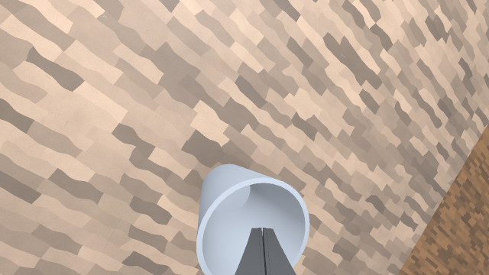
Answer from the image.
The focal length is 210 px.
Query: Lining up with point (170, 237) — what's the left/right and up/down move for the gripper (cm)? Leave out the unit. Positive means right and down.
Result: (-7.5, 4.2)
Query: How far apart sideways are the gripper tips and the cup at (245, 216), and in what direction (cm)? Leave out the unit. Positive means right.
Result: -1.1
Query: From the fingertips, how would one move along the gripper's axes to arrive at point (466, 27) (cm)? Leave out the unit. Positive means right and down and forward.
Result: (26.4, -14.4, 19.5)
